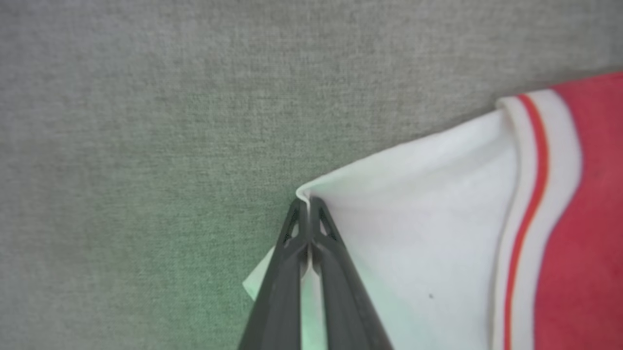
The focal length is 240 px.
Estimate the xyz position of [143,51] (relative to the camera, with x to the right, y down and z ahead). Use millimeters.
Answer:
(-66, -47, 92)

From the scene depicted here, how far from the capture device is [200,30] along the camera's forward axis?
92mm

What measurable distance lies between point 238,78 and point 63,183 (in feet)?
0.31

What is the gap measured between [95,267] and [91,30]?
10.6 cm

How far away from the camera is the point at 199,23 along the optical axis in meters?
0.09

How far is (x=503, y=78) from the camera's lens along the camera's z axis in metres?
0.10

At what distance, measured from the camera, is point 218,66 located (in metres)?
0.09

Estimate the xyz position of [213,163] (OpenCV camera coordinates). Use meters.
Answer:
(-0.040, -0.002, 0.100)

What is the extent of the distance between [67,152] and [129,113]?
0.116ft

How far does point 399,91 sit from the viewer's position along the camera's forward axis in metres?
0.10

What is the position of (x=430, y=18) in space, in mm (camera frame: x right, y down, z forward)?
(48, -60, 91)

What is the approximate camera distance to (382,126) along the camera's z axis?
10.2 centimetres

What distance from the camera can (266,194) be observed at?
0.10m

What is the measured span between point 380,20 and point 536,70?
0.07 meters

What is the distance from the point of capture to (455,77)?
9.8 centimetres

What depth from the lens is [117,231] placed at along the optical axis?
4.15 inches

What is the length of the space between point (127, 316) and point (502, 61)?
0.685 ft

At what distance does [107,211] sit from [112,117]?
1.66 inches
